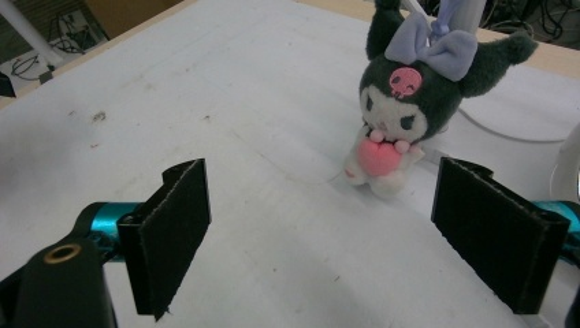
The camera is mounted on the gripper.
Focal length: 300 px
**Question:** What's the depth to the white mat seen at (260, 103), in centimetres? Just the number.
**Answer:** 33.1

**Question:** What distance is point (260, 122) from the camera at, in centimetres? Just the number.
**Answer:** 31.1

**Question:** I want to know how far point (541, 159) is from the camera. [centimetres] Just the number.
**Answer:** 21.5

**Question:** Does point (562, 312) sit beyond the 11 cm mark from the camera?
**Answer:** yep

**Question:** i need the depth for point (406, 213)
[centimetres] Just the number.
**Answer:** 22.0

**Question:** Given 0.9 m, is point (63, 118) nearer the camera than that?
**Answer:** yep

